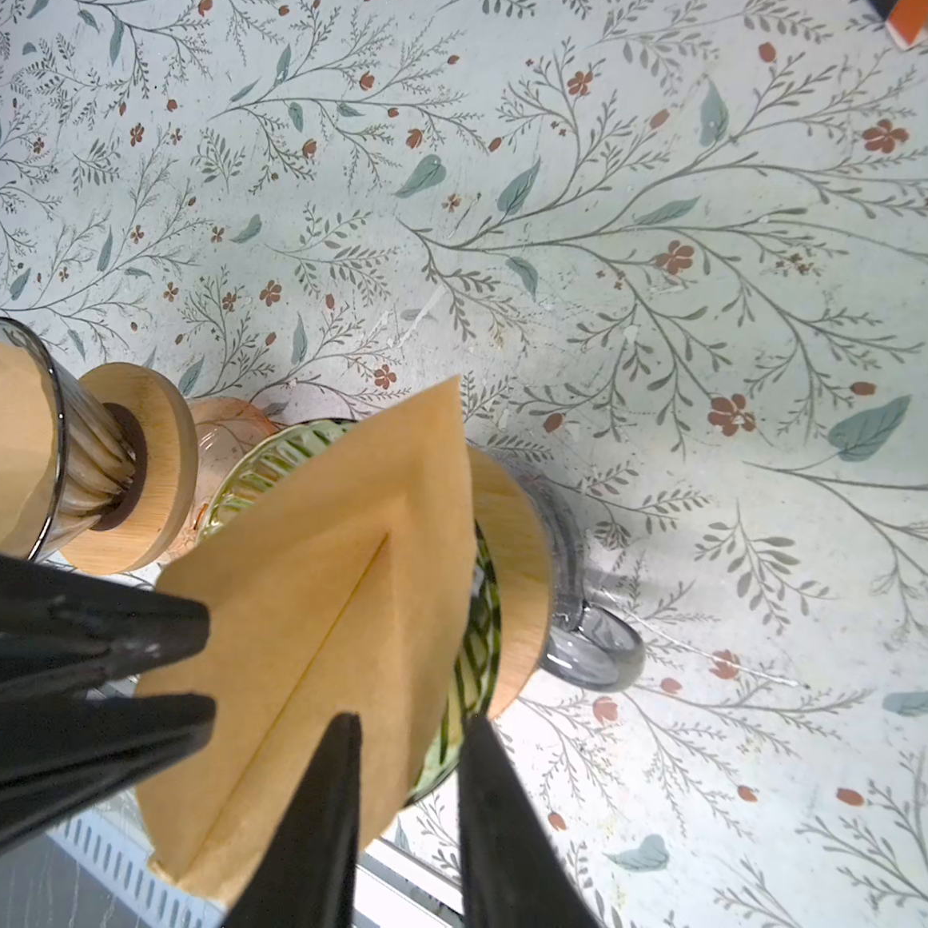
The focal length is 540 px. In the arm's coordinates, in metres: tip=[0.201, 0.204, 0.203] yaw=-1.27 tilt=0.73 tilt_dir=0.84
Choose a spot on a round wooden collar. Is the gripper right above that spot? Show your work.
Round wooden collar: pixel (114, 550)
Going straight down, the gripper lands at: (470, 683)
Gap right in the picture ~ -0.196 m
Gap up in the picture ~ 0.023 m
Picture right, in the arm's axes = (cos(yaw), sin(yaw)) = (cos(-1.27), sin(-1.27)) = (0.296, -0.955)
Picture up, in the arm's axes = (-sin(yaw), cos(yaw)) = (0.955, 0.296)
Move = gap right * picture right + gap up * picture up = -0.196 * (0.296, -0.955) + 0.023 * (0.955, 0.296) = (-0.036, 0.194) m
Goal = tip + move = (0.201, 0.204) + (-0.036, 0.194) = (0.165, 0.398) m
Distance to move = sqrt((-0.036)**2 + 0.194**2) = 0.197 m
Lined up (within 0.02 m)? 0.197 >= 0.02, so no
